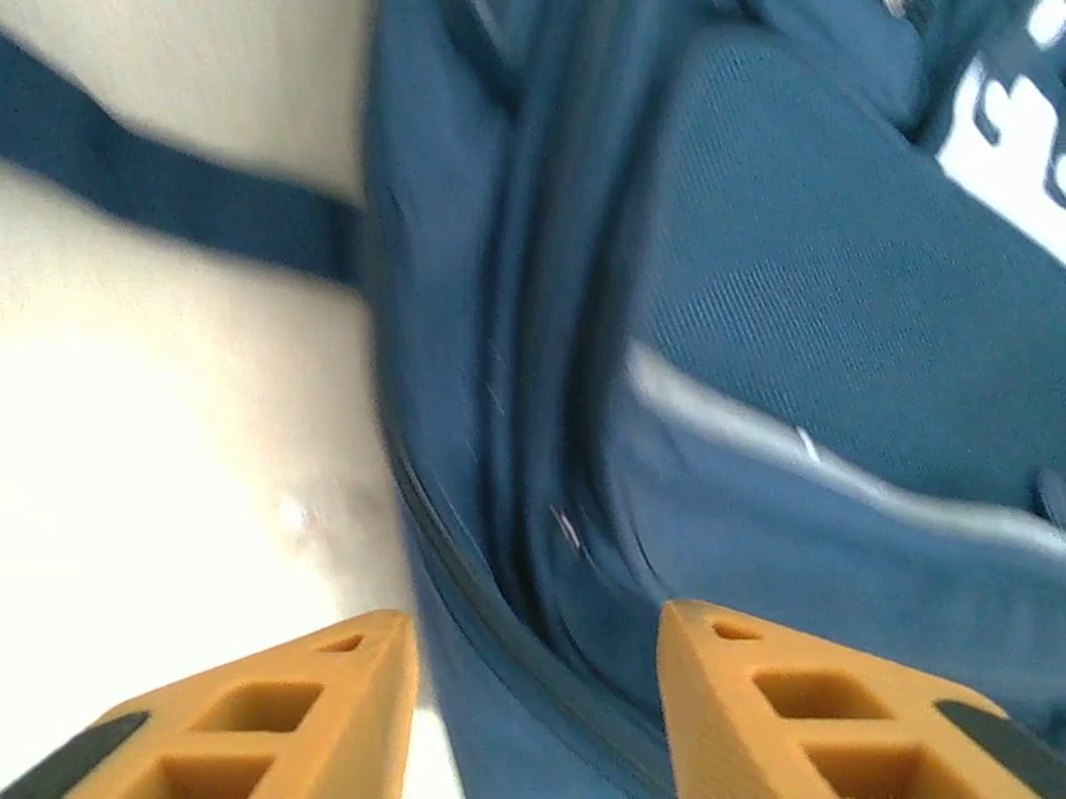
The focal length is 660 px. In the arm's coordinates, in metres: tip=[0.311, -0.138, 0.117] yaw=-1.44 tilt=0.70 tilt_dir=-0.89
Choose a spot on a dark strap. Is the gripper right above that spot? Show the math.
Dark strap: pixel (169, 190)
Where the gripper would land: (316, 490)
Offset right in the image: about -0.032 m
Offset up in the image: about 0.076 m
Image right, in the arm's axes = (cos(yaw), sin(yaw)) = (cos(-1.44), sin(-1.44)) = (0.130, -0.991)
Image up, in the arm's axes = (-sin(yaw), cos(yaw)) = (0.991, 0.130)
Move = offset right * image right + offset up * image up = -0.032 * (0.130, -0.991) + 0.076 * (0.991, 0.130) = (0.071, 0.042) m
Goal = tip + move = (0.311, -0.138) + (0.071, 0.042) = (0.382, -0.096) m
Distance to move = sqrt(0.071^2 + 0.042^2) = 0.082 m
Lined up (within 0.02 m)? 0.082 >= 0.02, so no
